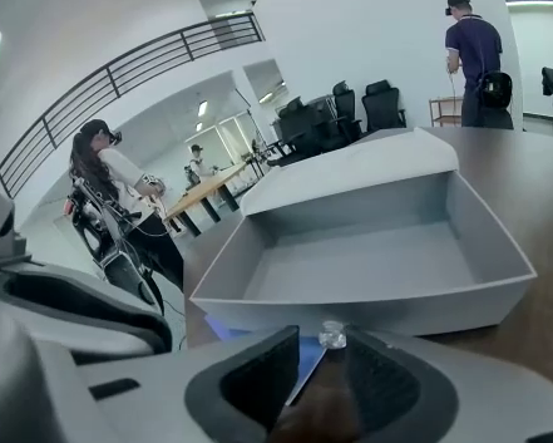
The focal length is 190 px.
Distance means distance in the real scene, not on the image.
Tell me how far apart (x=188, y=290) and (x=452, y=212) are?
0.398 m

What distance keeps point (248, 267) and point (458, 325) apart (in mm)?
224

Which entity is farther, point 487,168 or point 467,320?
point 487,168

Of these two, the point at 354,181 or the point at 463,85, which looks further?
the point at 463,85

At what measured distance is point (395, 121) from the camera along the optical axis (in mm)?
1998

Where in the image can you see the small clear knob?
(331, 333)

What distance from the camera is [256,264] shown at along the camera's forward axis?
25.0 cm

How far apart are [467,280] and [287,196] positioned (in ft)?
0.650

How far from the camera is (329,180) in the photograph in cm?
20.1

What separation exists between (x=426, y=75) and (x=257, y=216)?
2.736m

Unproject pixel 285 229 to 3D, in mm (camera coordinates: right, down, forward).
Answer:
(12, 11, 268)

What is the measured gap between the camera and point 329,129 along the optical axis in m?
2.671

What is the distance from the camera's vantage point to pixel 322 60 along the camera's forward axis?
261.3 centimetres

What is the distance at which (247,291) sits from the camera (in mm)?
223

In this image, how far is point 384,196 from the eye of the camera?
0.598 ft

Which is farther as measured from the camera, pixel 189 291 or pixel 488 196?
pixel 189 291

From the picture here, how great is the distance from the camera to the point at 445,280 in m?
0.110

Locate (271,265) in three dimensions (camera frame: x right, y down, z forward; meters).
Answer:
(-0.008, 0.056, 0.243)
